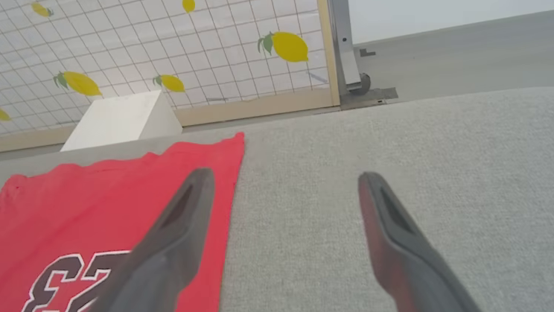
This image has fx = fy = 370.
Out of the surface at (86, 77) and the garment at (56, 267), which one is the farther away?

the surface at (86, 77)

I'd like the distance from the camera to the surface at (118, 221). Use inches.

15.1 inches.

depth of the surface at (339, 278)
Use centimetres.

Close to 29.1 centimetres.

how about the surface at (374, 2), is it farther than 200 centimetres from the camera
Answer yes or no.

No

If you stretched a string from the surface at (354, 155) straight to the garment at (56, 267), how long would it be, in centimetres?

31.6 centimetres

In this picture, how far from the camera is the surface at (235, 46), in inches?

35.4 inches, roughly.

